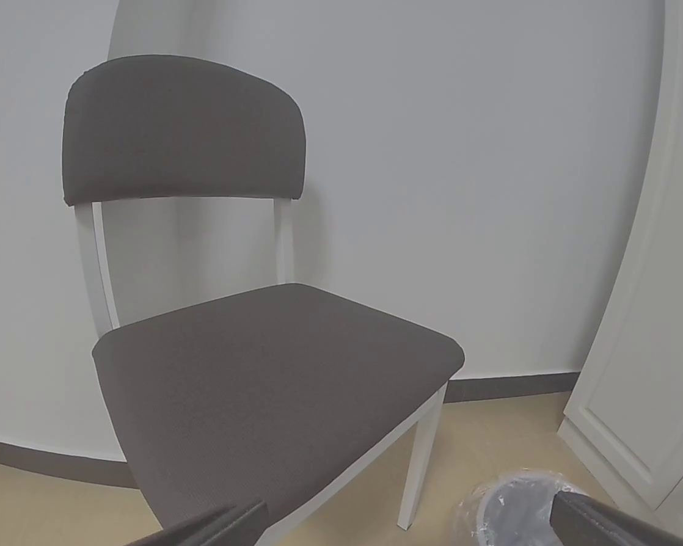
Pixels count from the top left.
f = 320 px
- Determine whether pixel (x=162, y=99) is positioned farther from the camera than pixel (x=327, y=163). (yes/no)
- no
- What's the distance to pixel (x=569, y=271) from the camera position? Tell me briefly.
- The distance from the camera to pixel (x=569, y=271) is 83.1 centimeters.
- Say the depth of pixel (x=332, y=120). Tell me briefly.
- Judging by eye, pixel (x=332, y=120) is 69.5 centimeters from the camera.
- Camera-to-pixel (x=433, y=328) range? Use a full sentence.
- From where the picture was taken, pixel (x=433, y=328) is about 85.0 centimeters away.
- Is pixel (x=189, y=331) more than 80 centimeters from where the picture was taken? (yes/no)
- no
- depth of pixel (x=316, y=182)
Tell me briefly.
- Pixel (x=316, y=182) appears at a camera distance of 72.9 centimeters.
